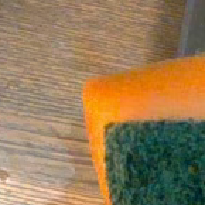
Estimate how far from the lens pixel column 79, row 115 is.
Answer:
24.7 centimeters
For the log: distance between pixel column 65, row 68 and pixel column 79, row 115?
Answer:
2.5 centimeters
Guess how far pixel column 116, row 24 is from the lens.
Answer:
23.9 centimeters
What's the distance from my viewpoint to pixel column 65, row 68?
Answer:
24.6 centimeters
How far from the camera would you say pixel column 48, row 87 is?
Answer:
24.8 centimeters
